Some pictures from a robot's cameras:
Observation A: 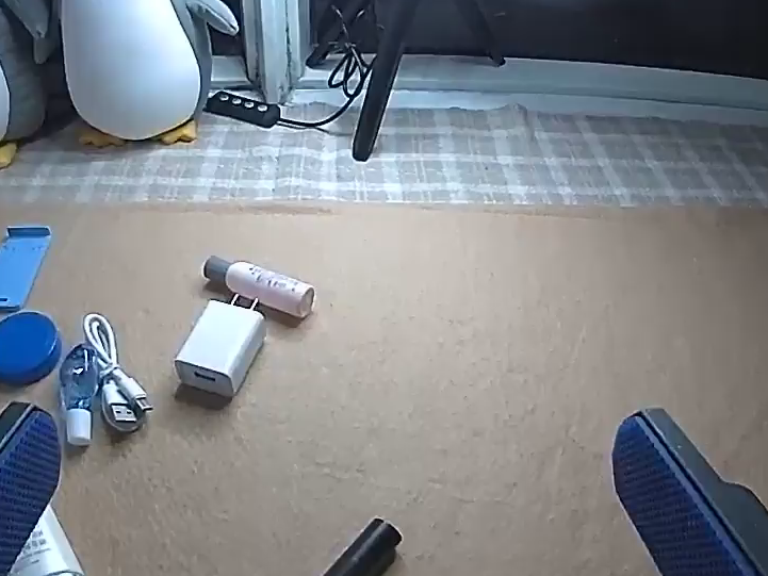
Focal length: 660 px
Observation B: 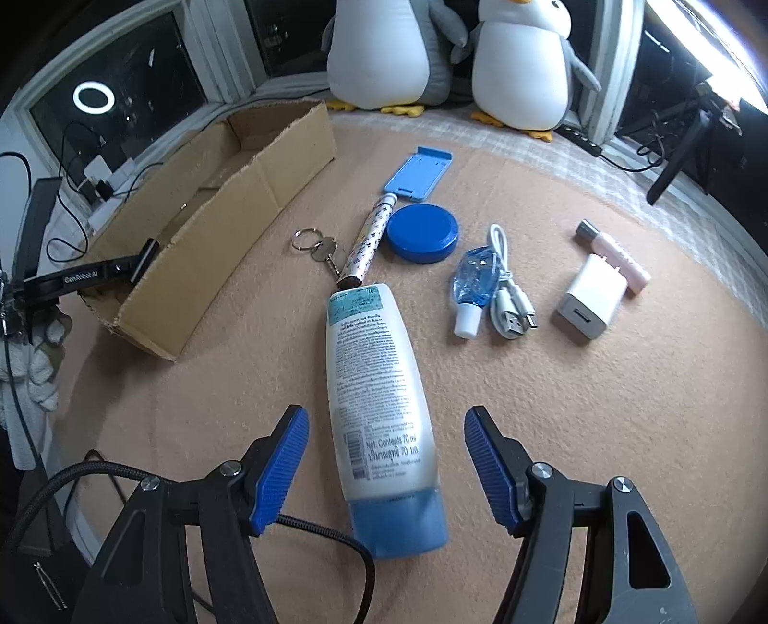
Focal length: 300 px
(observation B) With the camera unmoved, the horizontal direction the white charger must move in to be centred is left.
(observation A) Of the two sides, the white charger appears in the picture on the left.
